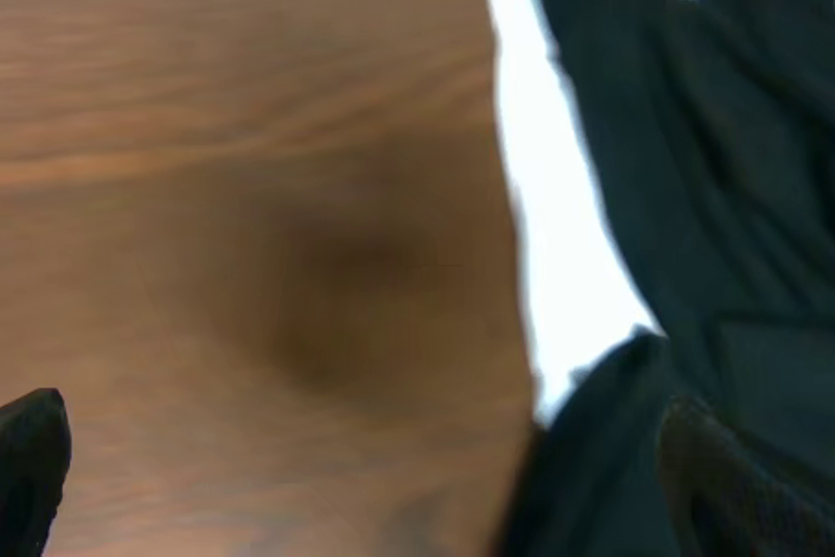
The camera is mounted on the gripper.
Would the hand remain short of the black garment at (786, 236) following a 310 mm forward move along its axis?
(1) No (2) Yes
(1) No
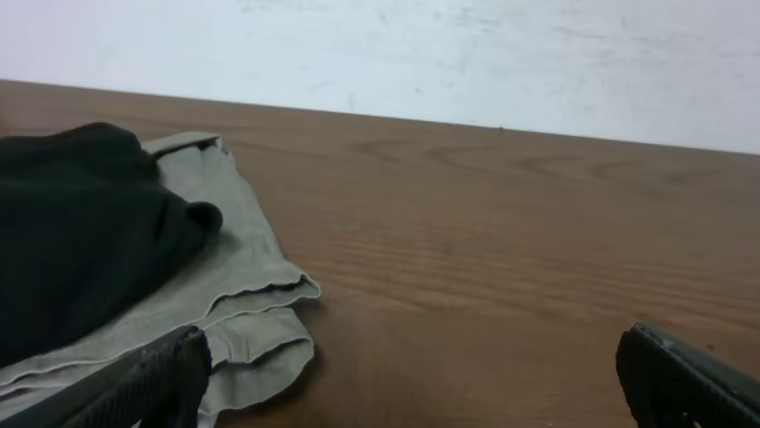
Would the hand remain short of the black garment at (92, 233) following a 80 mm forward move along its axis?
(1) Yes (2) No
(1) Yes
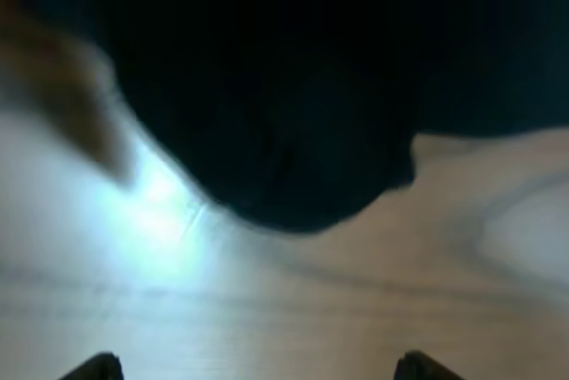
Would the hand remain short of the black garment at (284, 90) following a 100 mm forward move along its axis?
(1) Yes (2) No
(2) No
